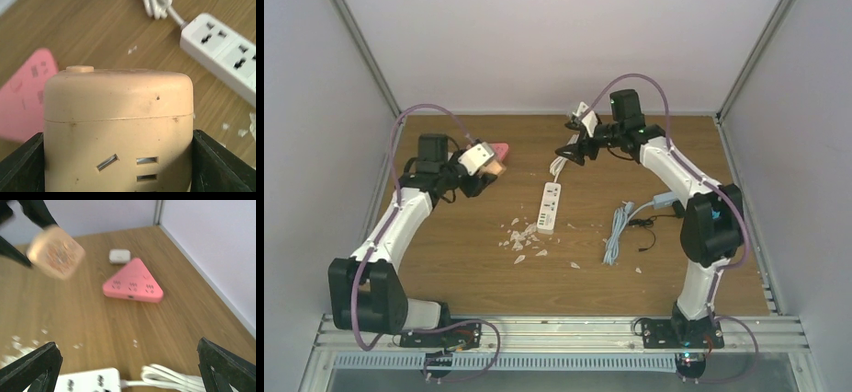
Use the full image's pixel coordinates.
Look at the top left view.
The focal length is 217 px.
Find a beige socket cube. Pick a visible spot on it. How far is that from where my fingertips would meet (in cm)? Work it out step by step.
Where the fingertips would meet: at (121, 145), depth ≈ 9.5 cm
Beige socket cube: at (117, 115), depth ≈ 7.4 cm
Forward = object depth − fingertip depth = 7.4 − 9.5 = -2.1 cm
Right of the fingertips ≈ -0.1 cm
Down from the fingertips ≈ -1.8 cm
Straight-line distance = √(forward² + right² + down²) = √((-2.1)² + (-0.1)² + (-1.8)²) = 2.8 cm
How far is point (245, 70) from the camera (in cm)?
24.7
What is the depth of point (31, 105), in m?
0.277
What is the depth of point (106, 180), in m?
0.074
